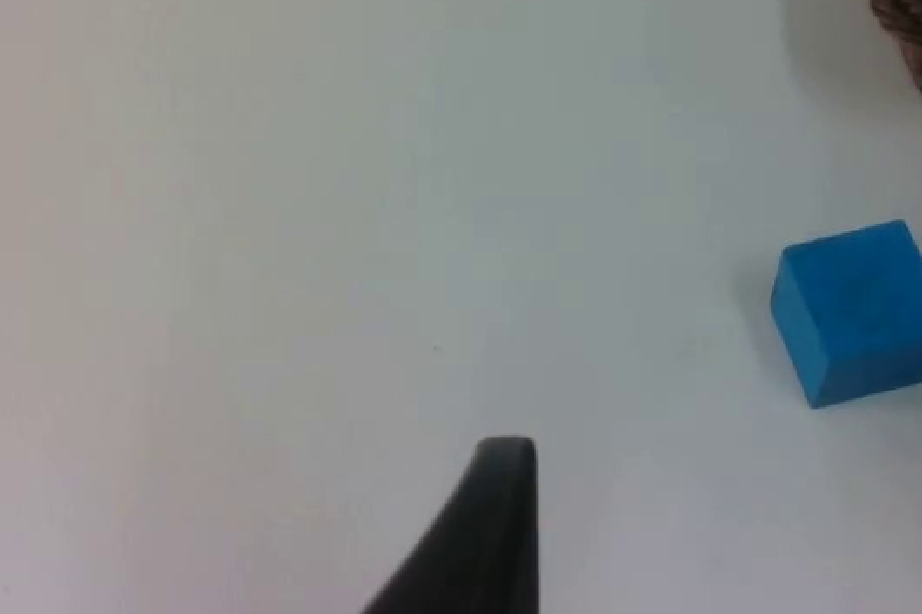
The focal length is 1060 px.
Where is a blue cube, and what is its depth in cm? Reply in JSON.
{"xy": [863, 312], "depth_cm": 39.4}
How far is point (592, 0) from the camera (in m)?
0.55
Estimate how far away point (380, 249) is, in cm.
47.4
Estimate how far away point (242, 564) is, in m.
0.40
